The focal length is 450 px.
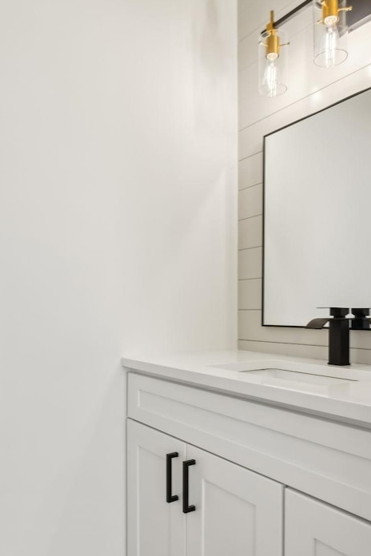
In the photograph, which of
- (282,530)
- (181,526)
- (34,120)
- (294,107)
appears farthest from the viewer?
(294,107)

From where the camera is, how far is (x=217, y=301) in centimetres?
177

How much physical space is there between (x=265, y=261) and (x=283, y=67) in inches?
26.1

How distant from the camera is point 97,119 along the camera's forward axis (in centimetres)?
149

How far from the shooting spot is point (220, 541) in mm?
1015

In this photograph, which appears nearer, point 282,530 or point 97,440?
point 282,530

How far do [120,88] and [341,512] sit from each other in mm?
1397

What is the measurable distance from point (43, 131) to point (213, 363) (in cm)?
86

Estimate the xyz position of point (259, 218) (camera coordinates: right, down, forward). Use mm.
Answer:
(284, -225, 1758)

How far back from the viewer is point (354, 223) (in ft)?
4.52

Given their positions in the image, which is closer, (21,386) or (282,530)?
(282,530)

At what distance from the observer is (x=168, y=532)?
1.21m

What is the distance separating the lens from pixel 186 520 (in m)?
1.14

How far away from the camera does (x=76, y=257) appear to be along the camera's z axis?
1417 mm

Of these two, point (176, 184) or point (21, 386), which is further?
point (176, 184)

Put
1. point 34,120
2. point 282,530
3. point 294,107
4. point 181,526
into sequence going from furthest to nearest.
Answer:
point 294,107 → point 34,120 → point 181,526 → point 282,530

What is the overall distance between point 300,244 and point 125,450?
92cm

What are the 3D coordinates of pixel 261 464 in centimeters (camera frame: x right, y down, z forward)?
(16, 39, 92)

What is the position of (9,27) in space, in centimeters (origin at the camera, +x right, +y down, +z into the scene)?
(-50, -71, 135)

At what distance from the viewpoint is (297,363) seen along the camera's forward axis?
137 centimetres

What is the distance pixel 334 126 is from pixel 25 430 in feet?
4.34

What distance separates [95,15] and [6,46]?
1.11 ft

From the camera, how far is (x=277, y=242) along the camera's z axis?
166 centimetres
